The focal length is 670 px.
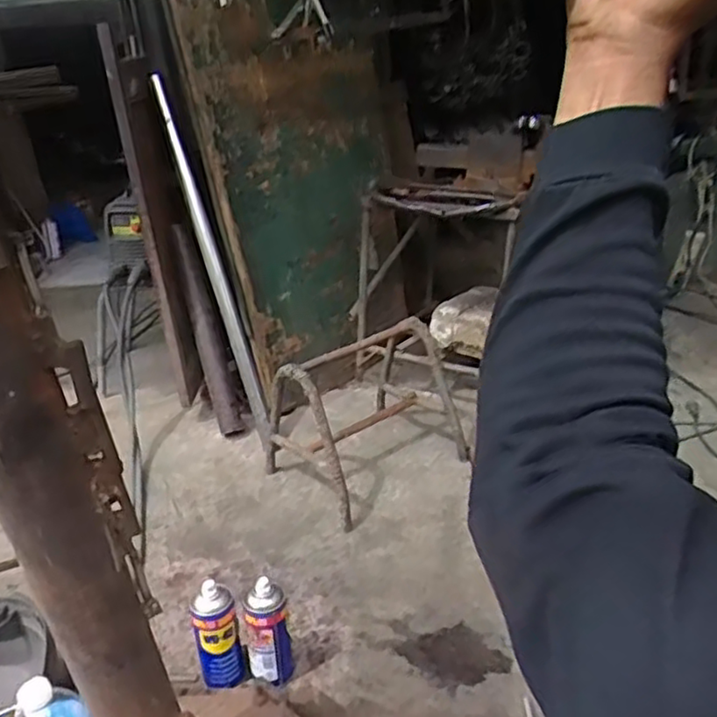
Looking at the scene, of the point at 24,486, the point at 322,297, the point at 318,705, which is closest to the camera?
the point at 24,486

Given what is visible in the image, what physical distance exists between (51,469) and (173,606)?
0.712 meters

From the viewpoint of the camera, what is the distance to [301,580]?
4.055 ft

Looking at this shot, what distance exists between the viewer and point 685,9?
360 millimetres

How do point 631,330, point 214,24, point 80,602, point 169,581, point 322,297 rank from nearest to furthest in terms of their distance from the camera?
point 631,330 < point 80,602 < point 169,581 < point 214,24 < point 322,297

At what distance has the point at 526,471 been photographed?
1.198 ft

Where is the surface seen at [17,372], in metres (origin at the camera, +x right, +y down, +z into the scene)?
(-0.278, 0.012, 0.549)

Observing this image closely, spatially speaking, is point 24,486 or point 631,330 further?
point 24,486

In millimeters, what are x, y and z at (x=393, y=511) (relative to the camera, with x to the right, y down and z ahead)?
(71, 313, 1377)

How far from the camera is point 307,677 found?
1.059 metres

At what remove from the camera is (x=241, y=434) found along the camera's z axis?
165.2cm

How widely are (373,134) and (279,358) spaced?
0.666 m

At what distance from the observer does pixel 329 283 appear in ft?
6.076

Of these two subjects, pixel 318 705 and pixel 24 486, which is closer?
pixel 24 486

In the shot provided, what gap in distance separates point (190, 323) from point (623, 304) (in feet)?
4.624

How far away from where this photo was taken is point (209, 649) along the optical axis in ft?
3.287

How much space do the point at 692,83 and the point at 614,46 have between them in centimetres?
185.3

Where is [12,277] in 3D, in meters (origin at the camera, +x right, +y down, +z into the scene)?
(-0.274, -0.064, 0.533)

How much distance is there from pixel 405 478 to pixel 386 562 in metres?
0.259

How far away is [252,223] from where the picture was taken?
1.589 m

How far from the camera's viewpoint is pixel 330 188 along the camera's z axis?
1.767 metres

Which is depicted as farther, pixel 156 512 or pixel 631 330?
pixel 156 512

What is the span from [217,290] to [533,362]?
1.274 meters
